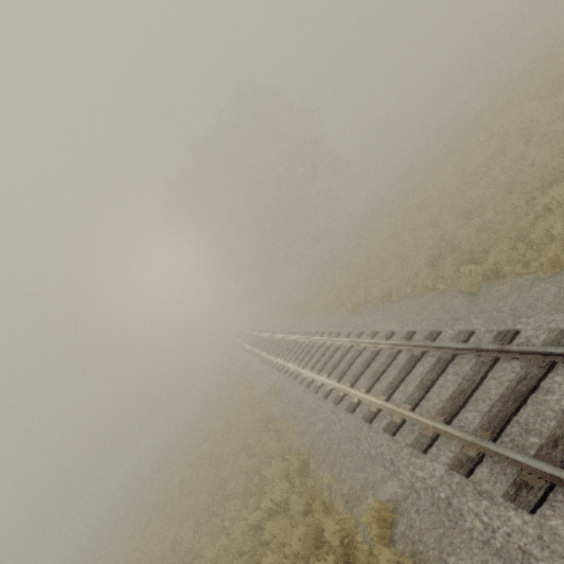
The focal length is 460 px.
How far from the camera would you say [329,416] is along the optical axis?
12.5 m

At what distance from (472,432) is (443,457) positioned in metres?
0.60

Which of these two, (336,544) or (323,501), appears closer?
(336,544)

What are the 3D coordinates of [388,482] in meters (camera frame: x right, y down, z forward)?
(1.80, 3.51, 8.07)

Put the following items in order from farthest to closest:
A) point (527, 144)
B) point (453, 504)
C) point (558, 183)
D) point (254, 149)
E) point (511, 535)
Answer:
point (254, 149), point (527, 144), point (558, 183), point (453, 504), point (511, 535)

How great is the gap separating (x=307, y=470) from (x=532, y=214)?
27.2 ft

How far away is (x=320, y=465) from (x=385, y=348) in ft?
11.5

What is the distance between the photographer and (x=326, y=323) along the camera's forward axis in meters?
21.8

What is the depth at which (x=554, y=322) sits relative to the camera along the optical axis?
295 inches

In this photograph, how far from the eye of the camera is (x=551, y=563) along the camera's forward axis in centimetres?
463

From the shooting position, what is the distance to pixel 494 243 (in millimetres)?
12565

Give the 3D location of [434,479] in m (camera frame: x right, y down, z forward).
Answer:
(2.19, 2.93, 6.93)

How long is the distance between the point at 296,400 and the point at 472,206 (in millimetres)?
8765

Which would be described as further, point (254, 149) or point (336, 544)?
point (254, 149)

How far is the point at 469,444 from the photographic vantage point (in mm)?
6736

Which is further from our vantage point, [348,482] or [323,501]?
[323,501]

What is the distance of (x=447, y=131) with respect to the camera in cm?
3258

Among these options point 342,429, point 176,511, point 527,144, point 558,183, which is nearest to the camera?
point 342,429

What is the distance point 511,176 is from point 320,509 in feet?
37.5

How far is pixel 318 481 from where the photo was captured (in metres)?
11.1

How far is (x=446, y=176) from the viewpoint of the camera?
23.0m
